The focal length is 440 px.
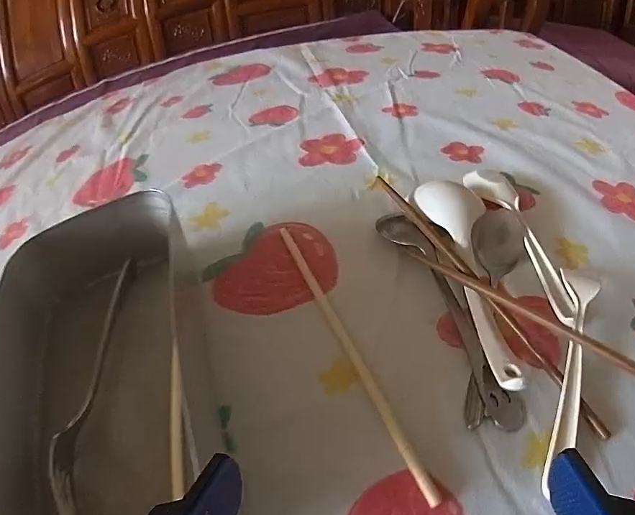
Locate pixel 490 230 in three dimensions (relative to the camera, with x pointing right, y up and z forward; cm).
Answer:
(10.3, 1.9, 25.3)

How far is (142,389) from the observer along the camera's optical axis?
21.7 centimetres

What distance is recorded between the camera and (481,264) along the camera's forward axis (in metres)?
0.245

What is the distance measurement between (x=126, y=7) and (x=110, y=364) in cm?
121.3

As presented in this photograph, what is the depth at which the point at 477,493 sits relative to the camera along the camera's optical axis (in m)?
0.156

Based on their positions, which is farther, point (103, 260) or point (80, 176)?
point (80, 176)

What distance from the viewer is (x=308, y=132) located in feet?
1.295

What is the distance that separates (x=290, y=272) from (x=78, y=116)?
508mm

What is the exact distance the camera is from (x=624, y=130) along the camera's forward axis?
38.1 cm

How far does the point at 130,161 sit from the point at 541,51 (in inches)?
23.32

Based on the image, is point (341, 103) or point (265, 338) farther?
point (341, 103)

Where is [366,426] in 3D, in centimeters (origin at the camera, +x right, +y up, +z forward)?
(2.1, -7.6, 18.8)

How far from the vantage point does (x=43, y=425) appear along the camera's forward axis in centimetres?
20.8

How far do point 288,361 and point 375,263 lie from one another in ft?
0.267

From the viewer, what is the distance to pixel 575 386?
17.7 cm

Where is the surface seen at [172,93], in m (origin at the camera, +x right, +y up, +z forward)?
(-0.195, 0.220, 0.537)

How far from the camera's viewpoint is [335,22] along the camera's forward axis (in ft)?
3.642

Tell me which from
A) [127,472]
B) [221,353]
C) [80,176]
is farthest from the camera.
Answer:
[80,176]

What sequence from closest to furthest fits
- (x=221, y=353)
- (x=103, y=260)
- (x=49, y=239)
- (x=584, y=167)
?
1. (x=221, y=353)
2. (x=49, y=239)
3. (x=103, y=260)
4. (x=584, y=167)

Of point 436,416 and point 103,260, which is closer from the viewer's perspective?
point 436,416

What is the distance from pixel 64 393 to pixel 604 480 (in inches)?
11.40

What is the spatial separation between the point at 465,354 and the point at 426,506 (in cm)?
8.1

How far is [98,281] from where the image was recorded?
28.2cm
